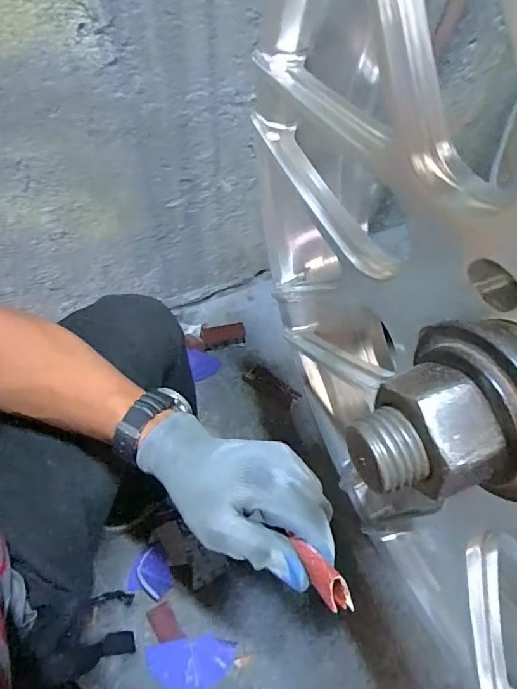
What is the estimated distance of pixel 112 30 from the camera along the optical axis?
501 mm

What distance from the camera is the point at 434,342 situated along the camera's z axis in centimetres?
22.9

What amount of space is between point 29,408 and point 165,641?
0.532m

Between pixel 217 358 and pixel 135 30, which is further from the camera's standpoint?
pixel 217 358

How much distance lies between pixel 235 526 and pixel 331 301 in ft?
0.744

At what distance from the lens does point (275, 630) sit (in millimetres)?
756

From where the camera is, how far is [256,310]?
3.331 ft

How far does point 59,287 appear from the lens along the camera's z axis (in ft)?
2.554

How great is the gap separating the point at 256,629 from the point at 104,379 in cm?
57.8

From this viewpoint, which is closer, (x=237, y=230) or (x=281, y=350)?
(x=237, y=230)

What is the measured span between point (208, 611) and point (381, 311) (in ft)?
1.967

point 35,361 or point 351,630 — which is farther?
point 351,630

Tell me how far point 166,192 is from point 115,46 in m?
0.223

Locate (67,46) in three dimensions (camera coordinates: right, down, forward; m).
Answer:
(-0.204, -0.318, 0.494)

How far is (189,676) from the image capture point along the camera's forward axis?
710 mm

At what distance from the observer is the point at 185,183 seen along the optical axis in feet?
2.358

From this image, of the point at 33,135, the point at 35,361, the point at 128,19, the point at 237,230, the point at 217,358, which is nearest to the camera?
the point at 35,361

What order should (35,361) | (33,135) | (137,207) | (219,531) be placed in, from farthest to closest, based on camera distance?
(137,207) > (33,135) > (35,361) > (219,531)

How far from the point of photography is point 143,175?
0.672 meters

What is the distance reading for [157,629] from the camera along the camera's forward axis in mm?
737

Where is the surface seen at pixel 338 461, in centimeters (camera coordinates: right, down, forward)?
(7.9, 11.6, 45.8)

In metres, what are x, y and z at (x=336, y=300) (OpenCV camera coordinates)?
(0.075, -0.043, 0.447)

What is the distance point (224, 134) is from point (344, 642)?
0.814m
